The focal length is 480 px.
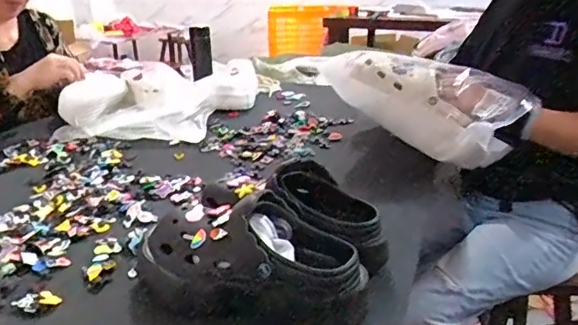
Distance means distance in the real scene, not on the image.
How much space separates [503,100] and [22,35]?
45.68 inches

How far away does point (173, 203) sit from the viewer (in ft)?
2.54

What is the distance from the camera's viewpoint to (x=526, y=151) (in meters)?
0.91

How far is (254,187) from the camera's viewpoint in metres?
0.63

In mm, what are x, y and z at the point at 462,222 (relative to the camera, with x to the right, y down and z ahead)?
(410, 142, 1123)

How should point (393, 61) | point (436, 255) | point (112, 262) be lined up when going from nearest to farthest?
1. point (112, 262)
2. point (393, 61)
3. point (436, 255)

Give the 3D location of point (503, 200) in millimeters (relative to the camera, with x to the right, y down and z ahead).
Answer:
(468, 83, 1040)

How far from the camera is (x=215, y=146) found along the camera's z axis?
1004 millimetres

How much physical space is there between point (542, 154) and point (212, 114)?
74.8 cm

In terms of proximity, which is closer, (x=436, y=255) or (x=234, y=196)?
(x=234, y=196)

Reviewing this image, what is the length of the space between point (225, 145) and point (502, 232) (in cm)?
60.5

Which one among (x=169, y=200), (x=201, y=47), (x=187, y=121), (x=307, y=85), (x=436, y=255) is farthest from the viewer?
(x=307, y=85)

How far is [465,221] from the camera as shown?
111.9 centimetres

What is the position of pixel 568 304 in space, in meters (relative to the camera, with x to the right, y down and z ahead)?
(0.627, 0.319, 1.069)

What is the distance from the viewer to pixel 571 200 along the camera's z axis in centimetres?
98.0

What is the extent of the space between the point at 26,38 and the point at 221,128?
597 millimetres

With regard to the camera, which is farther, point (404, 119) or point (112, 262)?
point (404, 119)

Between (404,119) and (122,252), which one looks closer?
(122,252)

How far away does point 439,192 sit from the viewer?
1.08m

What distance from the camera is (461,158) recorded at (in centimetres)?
84.5

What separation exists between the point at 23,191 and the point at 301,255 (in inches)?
21.44

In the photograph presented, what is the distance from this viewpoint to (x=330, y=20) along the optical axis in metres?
2.68

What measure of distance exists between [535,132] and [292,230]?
55.4 cm
